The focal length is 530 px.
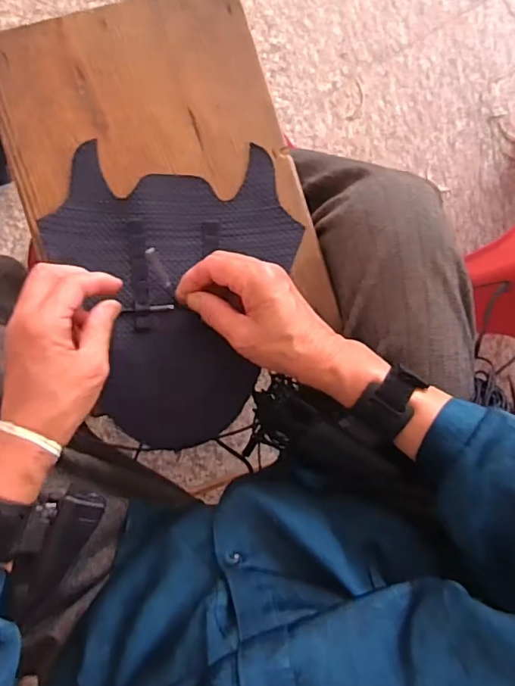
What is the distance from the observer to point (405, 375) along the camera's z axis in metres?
0.366

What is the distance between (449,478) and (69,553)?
26.1 centimetres

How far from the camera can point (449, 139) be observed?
2.949 feet

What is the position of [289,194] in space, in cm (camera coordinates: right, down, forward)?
(2.8, -12.9, 45.9)

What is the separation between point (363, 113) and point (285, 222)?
0.538m

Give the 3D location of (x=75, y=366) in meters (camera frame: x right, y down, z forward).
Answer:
(-0.123, 0.016, 0.358)

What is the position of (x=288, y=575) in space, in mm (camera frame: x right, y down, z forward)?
(21, 160, 366)

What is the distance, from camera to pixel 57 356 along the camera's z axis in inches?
13.92

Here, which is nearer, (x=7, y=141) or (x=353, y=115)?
(x=7, y=141)

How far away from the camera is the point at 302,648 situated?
0.880ft

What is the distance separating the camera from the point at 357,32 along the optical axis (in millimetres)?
893

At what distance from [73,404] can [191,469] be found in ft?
1.731

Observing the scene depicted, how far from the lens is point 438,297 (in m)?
0.420

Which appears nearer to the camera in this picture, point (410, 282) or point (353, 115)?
point (410, 282)

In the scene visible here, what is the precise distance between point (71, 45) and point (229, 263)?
0.246 meters

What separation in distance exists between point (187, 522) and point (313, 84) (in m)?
0.754

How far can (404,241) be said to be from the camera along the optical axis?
415 mm

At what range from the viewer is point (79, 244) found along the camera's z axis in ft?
1.452

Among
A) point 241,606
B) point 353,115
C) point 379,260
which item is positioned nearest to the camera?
point 241,606

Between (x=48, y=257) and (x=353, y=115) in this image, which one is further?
(x=353, y=115)

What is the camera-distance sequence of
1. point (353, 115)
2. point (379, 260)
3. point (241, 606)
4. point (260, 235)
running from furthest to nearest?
point (353, 115) → point (260, 235) → point (379, 260) → point (241, 606)

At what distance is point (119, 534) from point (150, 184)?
0.980ft

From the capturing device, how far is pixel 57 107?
45.0 cm
